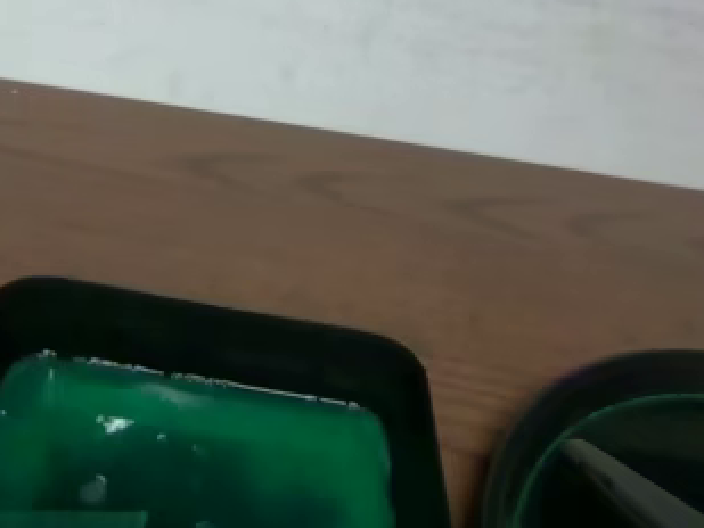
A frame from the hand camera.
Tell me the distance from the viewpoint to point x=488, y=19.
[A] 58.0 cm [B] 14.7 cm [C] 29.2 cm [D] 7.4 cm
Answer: A
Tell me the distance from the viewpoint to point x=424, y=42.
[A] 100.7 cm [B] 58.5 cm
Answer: B
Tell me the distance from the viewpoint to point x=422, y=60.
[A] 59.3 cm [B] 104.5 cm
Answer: A
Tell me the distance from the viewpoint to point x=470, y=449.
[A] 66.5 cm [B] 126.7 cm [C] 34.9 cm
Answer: C
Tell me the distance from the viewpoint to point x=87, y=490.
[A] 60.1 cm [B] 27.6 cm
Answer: B
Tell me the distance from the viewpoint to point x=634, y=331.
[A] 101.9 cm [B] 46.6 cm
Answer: B
